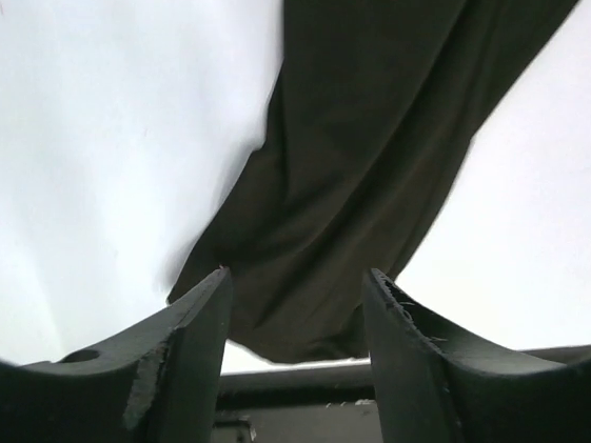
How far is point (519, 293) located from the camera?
339 mm

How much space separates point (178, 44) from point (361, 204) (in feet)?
0.536

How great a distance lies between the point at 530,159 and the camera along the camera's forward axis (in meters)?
0.301

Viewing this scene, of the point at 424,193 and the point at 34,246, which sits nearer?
the point at 424,193

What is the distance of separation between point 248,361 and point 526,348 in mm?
247

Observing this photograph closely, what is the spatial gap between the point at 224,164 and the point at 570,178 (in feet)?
0.849

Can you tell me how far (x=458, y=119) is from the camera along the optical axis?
0.278 metres

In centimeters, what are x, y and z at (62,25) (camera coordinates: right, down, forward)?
(-15.2, -12.8, 27.1)

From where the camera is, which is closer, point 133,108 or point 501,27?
point 501,27

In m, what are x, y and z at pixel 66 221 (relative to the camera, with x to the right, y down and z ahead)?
(-0.176, 0.000, 0.317)

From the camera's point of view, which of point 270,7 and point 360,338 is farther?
point 360,338

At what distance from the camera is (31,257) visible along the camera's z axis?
1.073ft

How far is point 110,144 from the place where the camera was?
0.297 meters

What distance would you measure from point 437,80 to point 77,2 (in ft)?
0.777

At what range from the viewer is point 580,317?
347 millimetres

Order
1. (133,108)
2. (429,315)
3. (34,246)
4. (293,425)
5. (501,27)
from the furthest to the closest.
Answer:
(293,425), (34,246), (133,108), (501,27), (429,315)

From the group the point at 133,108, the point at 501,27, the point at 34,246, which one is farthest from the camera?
the point at 34,246

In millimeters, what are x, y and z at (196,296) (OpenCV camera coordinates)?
(-28, 21, 116)

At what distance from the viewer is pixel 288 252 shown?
0.952 ft

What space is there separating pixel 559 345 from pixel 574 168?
0.161 metres

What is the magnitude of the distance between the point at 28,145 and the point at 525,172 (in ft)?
1.193

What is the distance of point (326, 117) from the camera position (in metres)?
0.278

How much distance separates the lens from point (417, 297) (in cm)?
34.0
